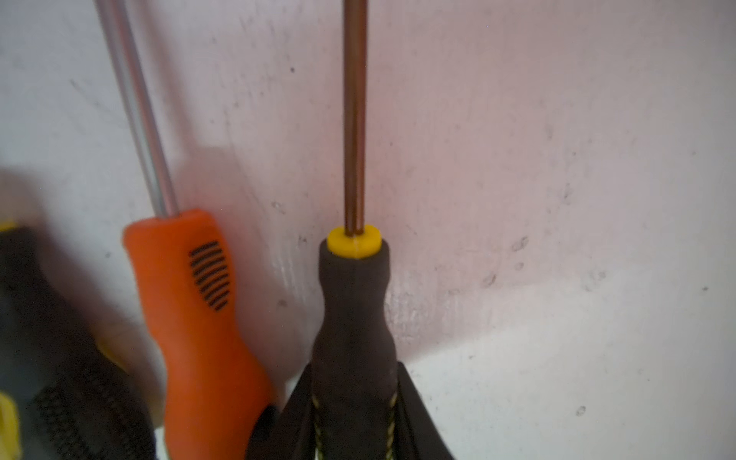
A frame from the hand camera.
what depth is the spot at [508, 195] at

8.2 centimeters.

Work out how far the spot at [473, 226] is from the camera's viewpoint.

8.4 centimeters or so.

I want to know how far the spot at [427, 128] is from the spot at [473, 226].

3.3 centimeters or so.

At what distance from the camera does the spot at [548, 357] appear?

It's about 10.8 centimeters away.

